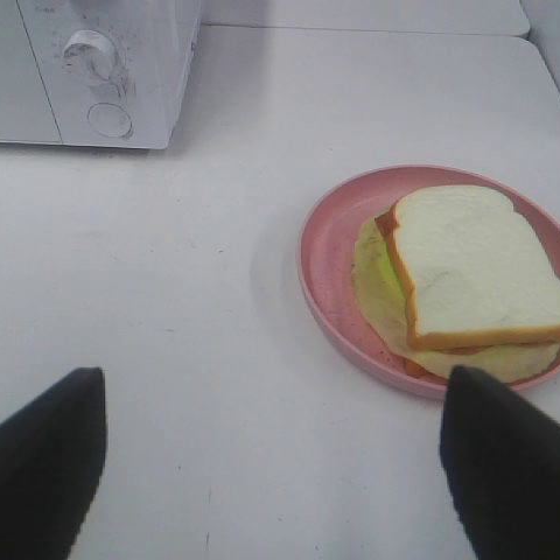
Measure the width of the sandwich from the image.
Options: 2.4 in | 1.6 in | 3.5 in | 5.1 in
5.1 in
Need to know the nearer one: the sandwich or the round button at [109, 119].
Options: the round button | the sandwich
the sandwich
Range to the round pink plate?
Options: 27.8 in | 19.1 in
19.1 in
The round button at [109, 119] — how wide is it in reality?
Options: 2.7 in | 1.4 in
1.4 in
